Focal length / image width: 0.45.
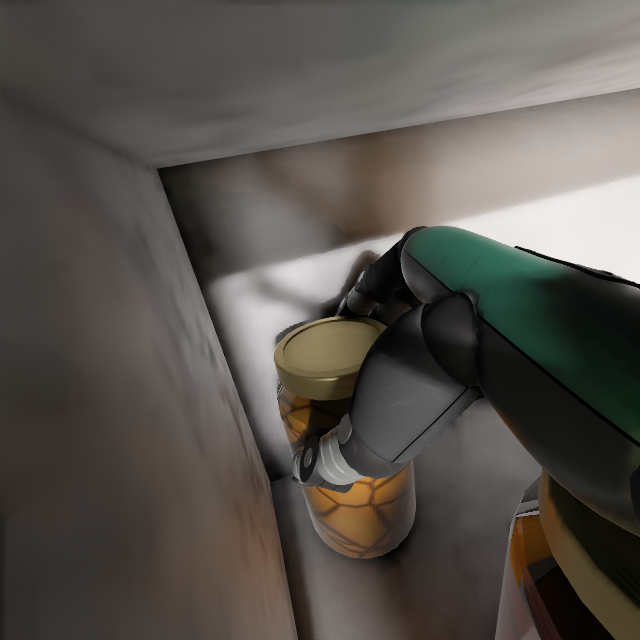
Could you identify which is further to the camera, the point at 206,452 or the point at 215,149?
the point at 215,149

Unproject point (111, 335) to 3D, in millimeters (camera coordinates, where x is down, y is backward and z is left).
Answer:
(3, -68, 47)

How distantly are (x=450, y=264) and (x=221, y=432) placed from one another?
0.129 m

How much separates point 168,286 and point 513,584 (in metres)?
0.175

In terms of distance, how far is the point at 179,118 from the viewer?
9.1 cm

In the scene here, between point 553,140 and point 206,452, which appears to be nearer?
point 206,452

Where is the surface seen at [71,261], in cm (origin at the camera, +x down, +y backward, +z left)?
(-1.2, -6.0, 4.9)

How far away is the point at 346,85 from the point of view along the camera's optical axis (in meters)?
0.091

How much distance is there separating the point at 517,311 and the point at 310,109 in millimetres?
100

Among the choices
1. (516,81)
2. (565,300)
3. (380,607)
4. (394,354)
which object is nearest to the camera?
(565,300)

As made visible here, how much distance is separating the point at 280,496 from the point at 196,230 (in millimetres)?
249

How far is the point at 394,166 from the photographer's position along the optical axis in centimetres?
23.8

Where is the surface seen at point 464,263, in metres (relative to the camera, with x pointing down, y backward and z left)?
(-0.019, -0.100, -0.048)

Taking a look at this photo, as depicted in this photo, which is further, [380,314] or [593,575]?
[380,314]

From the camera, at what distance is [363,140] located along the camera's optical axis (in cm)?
22.4

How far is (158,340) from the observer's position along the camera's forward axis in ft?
0.321

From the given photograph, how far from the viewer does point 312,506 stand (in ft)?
0.729

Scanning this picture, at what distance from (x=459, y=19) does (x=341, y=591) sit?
0.974 feet

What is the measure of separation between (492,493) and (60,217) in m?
0.326

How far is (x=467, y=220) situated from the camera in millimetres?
275

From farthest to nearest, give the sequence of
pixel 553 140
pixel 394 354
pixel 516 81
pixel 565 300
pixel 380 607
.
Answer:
pixel 553 140
pixel 380 607
pixel 516 81
pixel 394 354
pixel 565 300

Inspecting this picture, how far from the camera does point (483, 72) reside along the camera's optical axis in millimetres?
108

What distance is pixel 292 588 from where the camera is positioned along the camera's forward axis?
0.221 m
